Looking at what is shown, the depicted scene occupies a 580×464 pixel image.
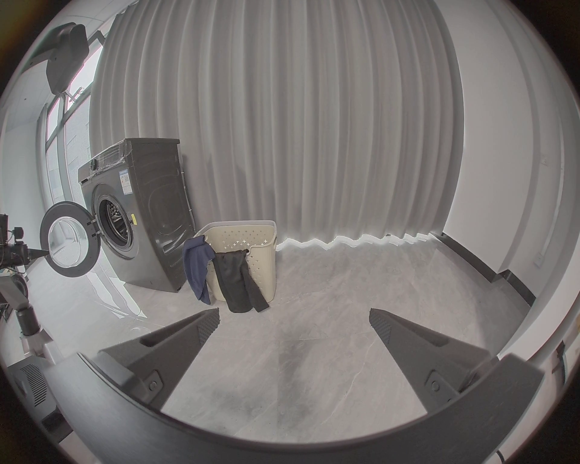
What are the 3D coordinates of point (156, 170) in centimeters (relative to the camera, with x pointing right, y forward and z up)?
(-68.4, 62.2, 31.2)

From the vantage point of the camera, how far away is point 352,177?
1056 mm

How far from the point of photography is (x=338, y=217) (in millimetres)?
1176

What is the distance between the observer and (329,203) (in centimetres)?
110.8

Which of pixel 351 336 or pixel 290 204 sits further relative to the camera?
pixel 290 204

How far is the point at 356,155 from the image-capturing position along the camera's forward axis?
38.79 inches

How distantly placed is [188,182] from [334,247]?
1.217 meters

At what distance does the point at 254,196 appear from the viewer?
3.525ft

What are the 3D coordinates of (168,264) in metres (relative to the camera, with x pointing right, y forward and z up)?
(-0.675, 0.727, -0.183)

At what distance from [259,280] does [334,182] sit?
0.787 metres

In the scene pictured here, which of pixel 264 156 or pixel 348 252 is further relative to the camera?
pixel 348 252

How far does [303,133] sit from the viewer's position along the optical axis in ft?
2.956

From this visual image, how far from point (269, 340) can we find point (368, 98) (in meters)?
1.487

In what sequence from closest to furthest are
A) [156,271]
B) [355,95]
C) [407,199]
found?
[156,271], [355,95], [407,199]

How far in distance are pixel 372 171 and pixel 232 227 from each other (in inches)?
39.80

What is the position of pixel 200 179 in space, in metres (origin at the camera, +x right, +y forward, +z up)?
(-0.669, 1.039, 0.387)

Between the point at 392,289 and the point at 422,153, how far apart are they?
1.035 meters

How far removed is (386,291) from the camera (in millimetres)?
784

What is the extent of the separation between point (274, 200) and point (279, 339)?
0.841 m

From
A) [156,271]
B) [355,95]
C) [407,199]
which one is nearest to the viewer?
[156,271]

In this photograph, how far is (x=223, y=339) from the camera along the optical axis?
1.863 feet

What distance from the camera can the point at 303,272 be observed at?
969 mm

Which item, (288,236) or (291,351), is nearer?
(291,351)
